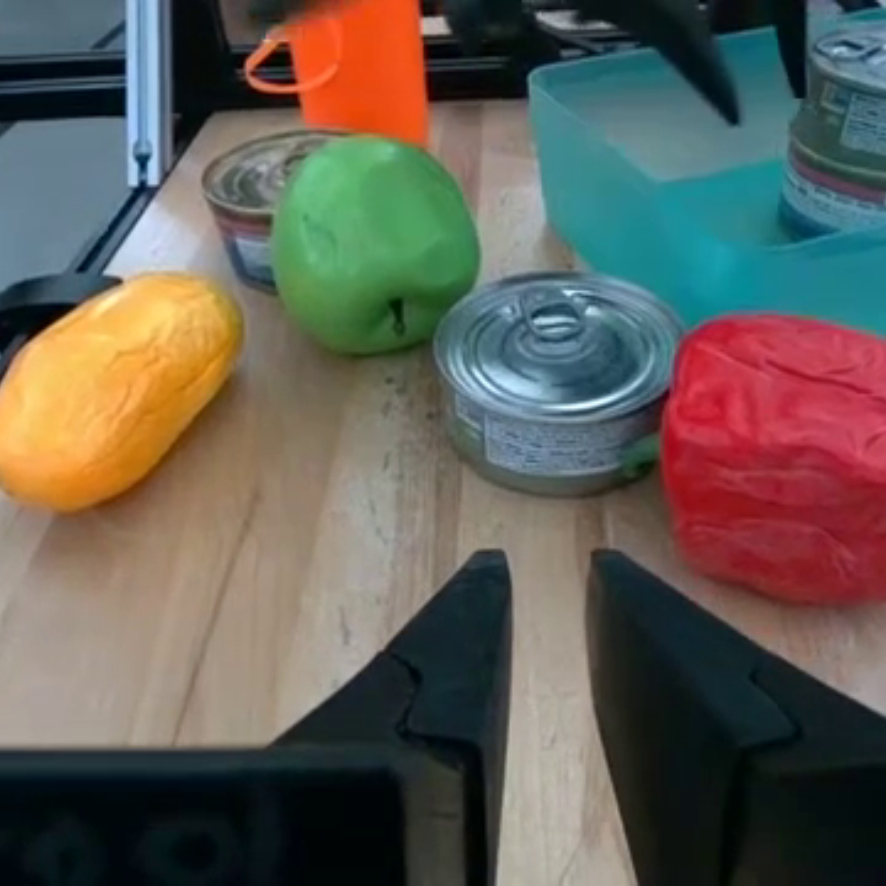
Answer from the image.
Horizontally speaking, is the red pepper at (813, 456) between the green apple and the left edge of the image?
no

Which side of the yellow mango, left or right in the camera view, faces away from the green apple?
left

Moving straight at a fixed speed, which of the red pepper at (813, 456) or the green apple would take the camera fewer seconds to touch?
the red pepper

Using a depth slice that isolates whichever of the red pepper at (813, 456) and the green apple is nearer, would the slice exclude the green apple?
yes

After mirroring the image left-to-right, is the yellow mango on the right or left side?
right

